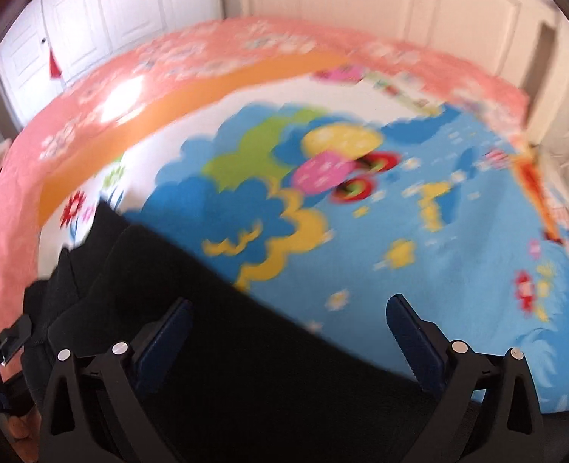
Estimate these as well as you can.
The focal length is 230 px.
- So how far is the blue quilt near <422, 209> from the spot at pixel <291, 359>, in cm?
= 14.1
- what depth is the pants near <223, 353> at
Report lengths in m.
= 0.106
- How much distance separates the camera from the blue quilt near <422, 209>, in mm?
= 157
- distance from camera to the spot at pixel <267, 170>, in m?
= 0.186
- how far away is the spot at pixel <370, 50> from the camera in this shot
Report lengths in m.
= 0.388
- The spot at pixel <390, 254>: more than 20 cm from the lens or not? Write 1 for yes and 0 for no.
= 0
